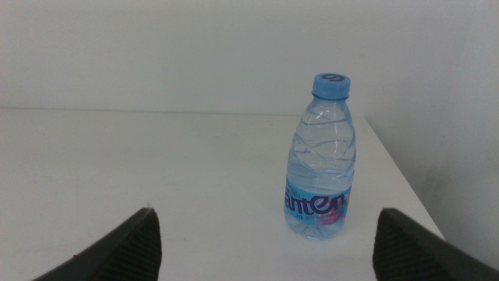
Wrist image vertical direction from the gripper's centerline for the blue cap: up
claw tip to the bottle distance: 22 centimeters
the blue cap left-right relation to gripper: right
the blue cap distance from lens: 30 centimeters
